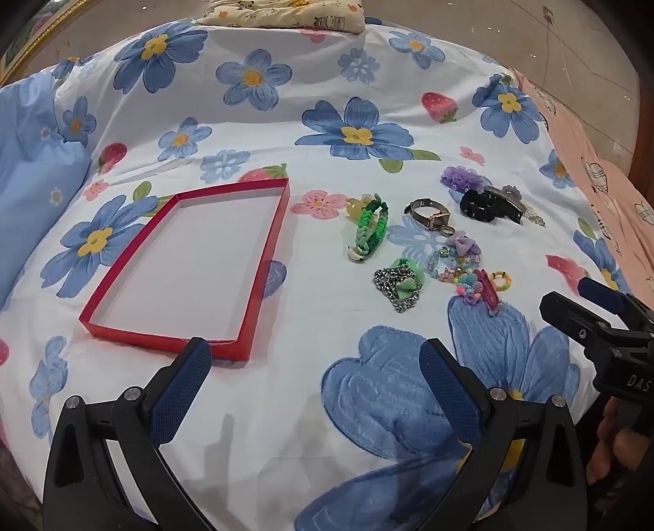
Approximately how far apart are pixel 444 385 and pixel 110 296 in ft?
1.128

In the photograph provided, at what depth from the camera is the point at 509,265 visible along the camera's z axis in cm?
24.5

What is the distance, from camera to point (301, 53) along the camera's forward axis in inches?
17.80

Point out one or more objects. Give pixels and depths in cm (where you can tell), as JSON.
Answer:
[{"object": "green bow", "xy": [408, 291], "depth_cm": 22.6}, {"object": "light blue pillow", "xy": [37, 163]}, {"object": "square watch", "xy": [428, 214], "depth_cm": 32.8}, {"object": "shallow red box", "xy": [267, 249], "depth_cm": 26.0}, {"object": "pink cloth", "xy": [592, 171]}, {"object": "black scrunchie", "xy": [484, 206], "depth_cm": 32.2}]

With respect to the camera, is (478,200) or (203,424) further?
(478,200)

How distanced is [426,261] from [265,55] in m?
0.592

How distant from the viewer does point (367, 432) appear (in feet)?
0.439

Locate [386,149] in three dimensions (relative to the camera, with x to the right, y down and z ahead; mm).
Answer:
(157, -264, 497)

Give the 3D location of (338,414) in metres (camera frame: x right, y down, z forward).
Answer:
(0.015, 0.095, 0.144)

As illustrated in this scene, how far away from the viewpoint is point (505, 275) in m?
0.225

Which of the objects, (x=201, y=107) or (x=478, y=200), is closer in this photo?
(x=478, y=200)

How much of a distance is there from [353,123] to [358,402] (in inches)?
24.30

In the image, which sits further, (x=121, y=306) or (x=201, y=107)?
(x=201, y=107)

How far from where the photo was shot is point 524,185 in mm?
463

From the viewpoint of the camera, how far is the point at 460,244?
10.09 inches

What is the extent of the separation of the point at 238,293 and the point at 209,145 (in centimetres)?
43.8

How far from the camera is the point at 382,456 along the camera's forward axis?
0.396 ft

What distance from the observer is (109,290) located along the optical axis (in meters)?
0.239
